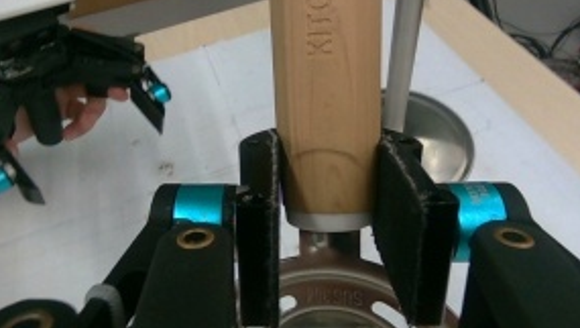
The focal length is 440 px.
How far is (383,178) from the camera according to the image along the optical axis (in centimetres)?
9.4

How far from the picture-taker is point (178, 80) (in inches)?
20.04

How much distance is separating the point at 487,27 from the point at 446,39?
0.059 meters

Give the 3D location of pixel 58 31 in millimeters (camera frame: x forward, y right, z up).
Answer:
(307, -165, 94)

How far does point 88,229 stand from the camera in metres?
0.390

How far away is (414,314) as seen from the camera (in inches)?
3.10

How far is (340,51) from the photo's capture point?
0.090m

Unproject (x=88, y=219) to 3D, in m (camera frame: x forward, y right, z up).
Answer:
(0.397, -0.183, -0.050)

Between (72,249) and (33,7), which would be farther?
(72,249)

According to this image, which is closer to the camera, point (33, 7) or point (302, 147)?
point (302, 147)

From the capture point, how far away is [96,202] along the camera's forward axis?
40.7 cm

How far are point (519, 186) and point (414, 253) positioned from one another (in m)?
0.346

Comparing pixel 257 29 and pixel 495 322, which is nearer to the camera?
pixel 495 322

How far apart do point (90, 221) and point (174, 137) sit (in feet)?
0.375

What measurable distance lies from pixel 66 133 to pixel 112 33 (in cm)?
153.9

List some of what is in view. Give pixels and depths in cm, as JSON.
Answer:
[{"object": "handle", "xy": [322, 49], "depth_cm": 9.0}]

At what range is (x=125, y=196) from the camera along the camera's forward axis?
40.9 centimetres

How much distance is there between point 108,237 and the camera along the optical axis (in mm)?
383
